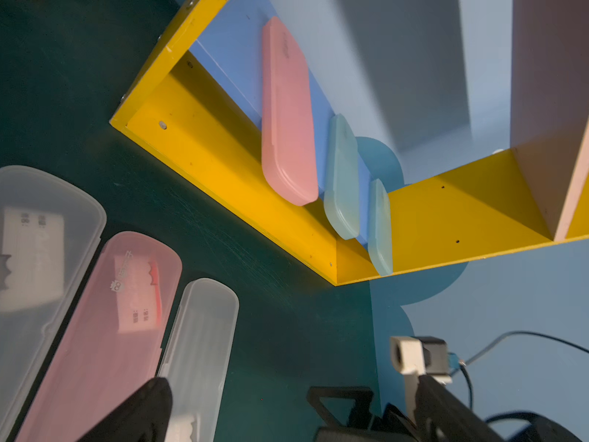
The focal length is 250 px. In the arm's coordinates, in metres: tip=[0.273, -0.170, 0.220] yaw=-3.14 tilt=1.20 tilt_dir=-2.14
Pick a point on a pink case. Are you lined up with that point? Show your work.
Pink case: at (108, 355)
Spot straight below the gripper: (96, 372)
Error right in the image ≈ 0.005 m
Error up in the image ≈ 0.013 m
Image right, in the arm's axes = (cos(yaw), sin(yaw)) = (cos(-3.14), sin(-3.14)) = (-1.000, -0.002)
Image up, in the arm's axes = (-sin(yaw), cos(yaw)) = (0.002, -1.000)
Move = error right · image right + error up · image up = 0.005 · (-1.000, -0.002) + 0.013 · (0.002, -1.000) = (-0.005, -0.013) m
Goal = tip + move = (0.273, -0.170) + (-0.005, -0.013) = (0.268, -0.183) m
Distance to move = √((-0.005)² + (-0.013)²) = 0.014 m
Lined up (within 0.02 m)? 0.014 < 0.02, so yes
